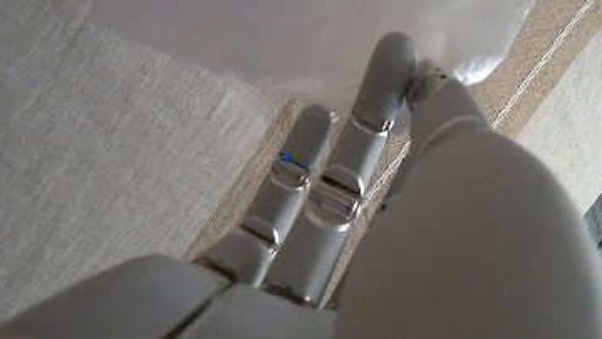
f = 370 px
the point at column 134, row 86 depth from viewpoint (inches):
17
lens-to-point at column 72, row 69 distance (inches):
17
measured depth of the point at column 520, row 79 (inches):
22
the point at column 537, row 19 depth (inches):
21
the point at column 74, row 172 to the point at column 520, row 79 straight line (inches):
23
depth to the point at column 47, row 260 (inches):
18
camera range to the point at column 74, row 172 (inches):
17
